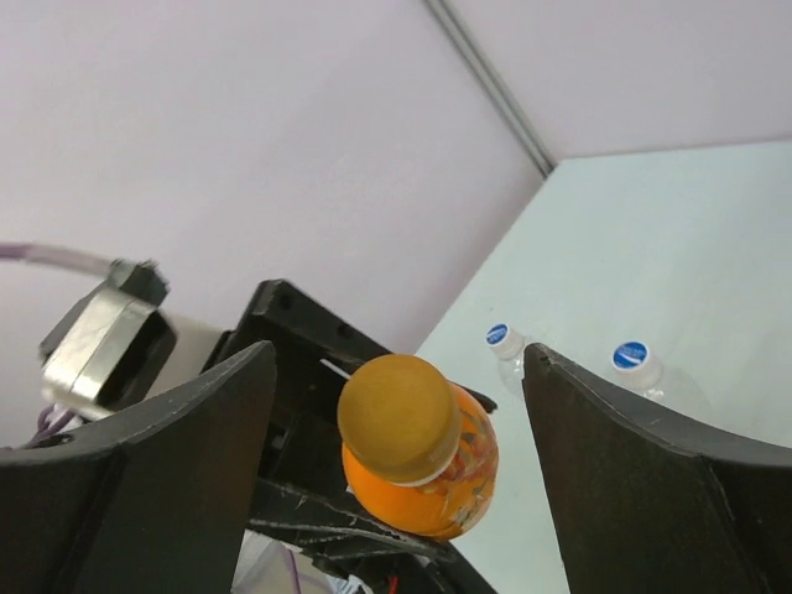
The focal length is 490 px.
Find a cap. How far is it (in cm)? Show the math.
Position in the image: (400, 417)
Edges: (360, 368), (440, 468)
Span in the image = sqrt((440 - 360)^2 + (468 - 368)^2) = 128 px
Physical span: about 4.0 cm
Depth = focal length * physical span / span in the image = 490 * 4.0 / 128 = 15.3 cm
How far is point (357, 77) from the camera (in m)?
0.816
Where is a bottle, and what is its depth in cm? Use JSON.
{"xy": [418, 451], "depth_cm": 14.3}
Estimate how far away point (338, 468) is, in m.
0.255
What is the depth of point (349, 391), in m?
0.156
